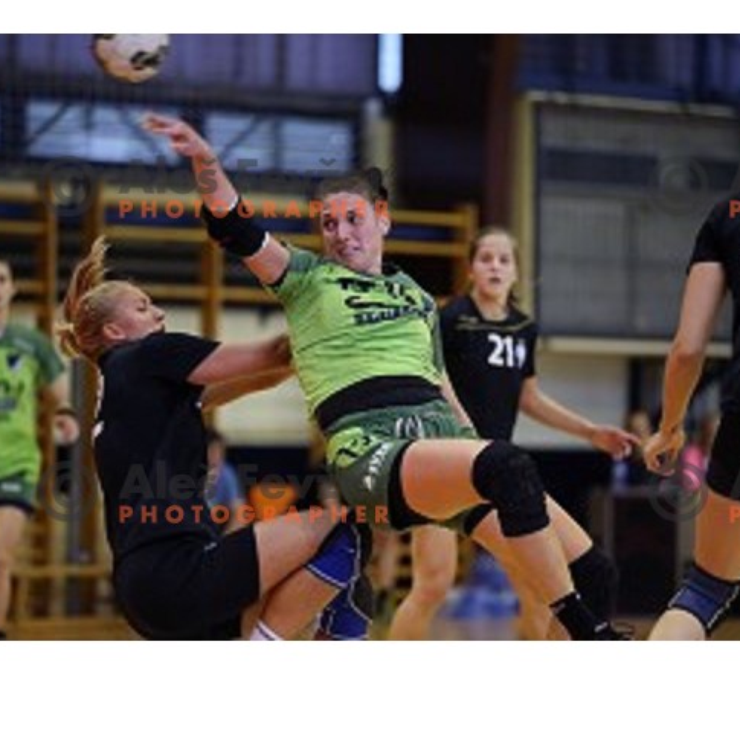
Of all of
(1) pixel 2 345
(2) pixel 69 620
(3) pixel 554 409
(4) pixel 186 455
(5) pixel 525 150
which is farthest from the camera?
(5) pixel 525 150

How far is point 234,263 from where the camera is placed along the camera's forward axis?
19.8 metres

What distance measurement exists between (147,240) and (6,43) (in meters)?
3.24

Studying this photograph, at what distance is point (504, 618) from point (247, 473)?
7.51 feet

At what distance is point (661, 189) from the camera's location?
850 inches

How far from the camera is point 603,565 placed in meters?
9.96

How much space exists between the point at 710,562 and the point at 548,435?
14329 mm

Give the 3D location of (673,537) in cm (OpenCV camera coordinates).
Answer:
(166, 92, 1940)

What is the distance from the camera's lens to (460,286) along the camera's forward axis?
55.5 ft

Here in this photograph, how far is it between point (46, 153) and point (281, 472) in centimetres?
283

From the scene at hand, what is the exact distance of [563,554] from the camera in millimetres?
9340

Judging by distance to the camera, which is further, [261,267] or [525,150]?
[525,150]

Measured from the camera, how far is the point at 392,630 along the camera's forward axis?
1222cm

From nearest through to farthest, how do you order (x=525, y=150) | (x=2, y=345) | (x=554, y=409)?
(x=554, y=409) < (x=2, y=345) < (x=525, y=150)

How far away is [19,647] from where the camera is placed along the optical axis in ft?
29.9

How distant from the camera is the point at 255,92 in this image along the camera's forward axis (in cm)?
2164

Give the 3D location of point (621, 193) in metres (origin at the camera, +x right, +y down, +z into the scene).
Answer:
(1.58, -1.11, 22.21)

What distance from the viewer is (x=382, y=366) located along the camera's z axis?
30.9 feet

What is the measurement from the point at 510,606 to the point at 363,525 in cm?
1108

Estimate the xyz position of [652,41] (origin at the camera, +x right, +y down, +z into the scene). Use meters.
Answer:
(1.82, -2.12, 22.85)

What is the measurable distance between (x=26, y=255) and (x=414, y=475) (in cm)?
1091

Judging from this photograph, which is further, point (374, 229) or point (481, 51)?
point (481, 51)

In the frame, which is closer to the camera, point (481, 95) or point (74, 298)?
point (74, 298)
